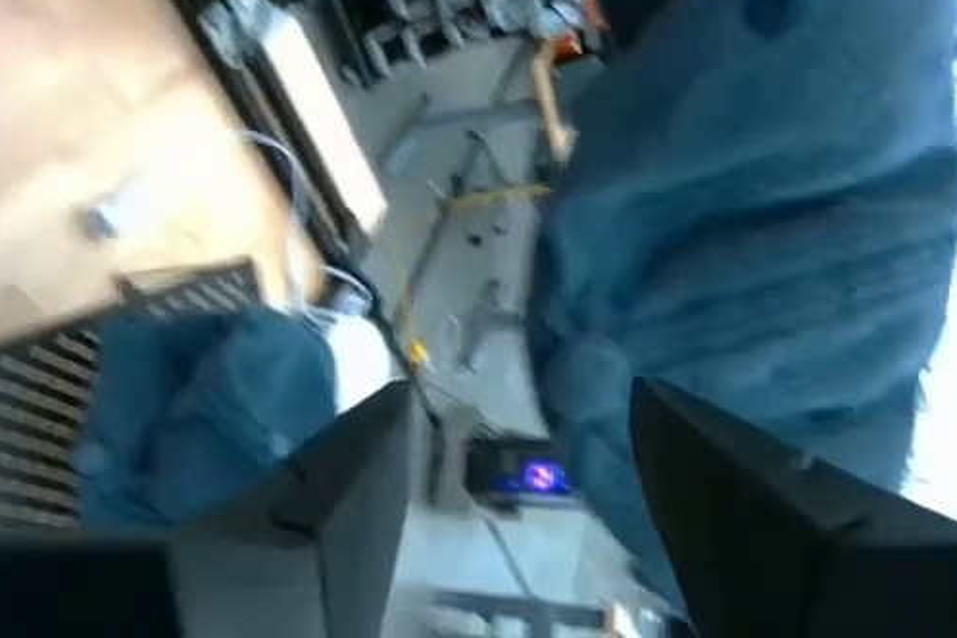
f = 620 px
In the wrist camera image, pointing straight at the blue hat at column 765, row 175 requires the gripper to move up.
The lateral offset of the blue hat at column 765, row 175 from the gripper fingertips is 0.049 meters right.
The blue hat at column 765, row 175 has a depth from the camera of 0.121 meters.
